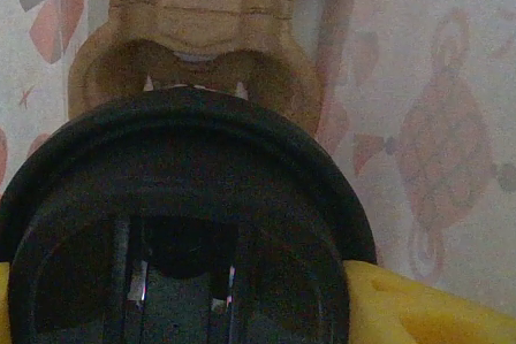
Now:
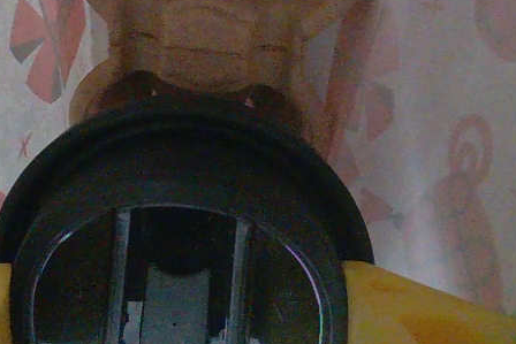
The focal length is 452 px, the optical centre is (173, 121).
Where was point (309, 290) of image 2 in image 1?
on the gripper
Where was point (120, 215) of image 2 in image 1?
moved
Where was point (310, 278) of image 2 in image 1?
moved
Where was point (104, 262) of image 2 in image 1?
moved
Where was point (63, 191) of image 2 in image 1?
on the gripper
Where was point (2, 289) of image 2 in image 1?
on the gripper
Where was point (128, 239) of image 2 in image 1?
moved
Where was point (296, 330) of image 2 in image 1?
moved
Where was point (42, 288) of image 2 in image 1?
on the gripper
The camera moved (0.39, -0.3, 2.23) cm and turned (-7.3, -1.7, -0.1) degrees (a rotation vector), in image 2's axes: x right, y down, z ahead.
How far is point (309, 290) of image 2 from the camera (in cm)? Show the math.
In image 1: it moves with the camera, so can't triangulate
Depth ≈ 7.9 cm
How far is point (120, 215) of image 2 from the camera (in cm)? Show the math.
In image 1: it moved, so can't triangulate
Depth ≈ 8.0 cm
